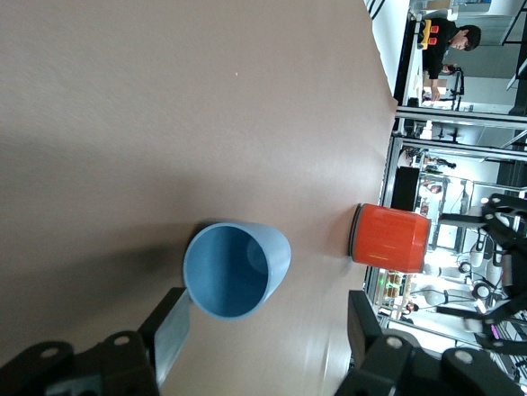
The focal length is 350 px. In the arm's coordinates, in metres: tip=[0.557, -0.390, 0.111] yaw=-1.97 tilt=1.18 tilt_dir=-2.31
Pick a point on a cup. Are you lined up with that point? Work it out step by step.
Cup: pixel (236, 263)
Going straight down, the gripper lands at: (91, 260)
Error right in the picture ≈ 0.144 m
Error up in the picture ≈ -0.097 m
Picture right, in the arm's axes = (cos(yaw), sin(yaw)) = (cos(-1.97), sin(-1.97)) = (-0.389, -0.921)
Picture up, in the arm's axes = (-sin(yaw), cos(yaw)) = (0.921, -0.389)
Move = error right × picture right + error up × picture up = 0.144 × (-0.389, -0.921) + (-0.097) × (0.921, -0.389) = (-0.145, -0.095) m
Target = tip + move = (0.557, -0.390) + (-0.145, -0.095) = (0.412, -0.485) m
Length of the move = √((-0.145)² + (-0.095)²) = 0.173 m
Lined up (within 0.02 m)? 0.173 ≥ 0.02, so no
